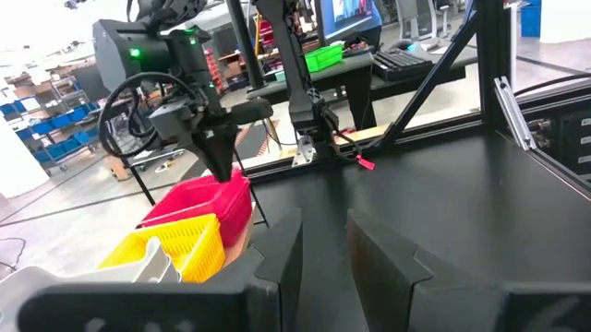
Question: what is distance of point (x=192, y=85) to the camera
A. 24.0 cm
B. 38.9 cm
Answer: B. 38.9 cm

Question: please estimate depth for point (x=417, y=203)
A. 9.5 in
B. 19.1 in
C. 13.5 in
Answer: B. 19.1 in

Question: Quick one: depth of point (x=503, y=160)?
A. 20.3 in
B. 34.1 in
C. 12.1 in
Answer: A. 20.3 in

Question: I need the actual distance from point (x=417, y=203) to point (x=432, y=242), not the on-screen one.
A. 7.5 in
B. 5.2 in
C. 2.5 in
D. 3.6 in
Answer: D. 3.6 in

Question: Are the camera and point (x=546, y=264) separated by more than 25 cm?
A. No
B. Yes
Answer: B. Yes

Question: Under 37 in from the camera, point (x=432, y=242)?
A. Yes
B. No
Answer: A. Yes

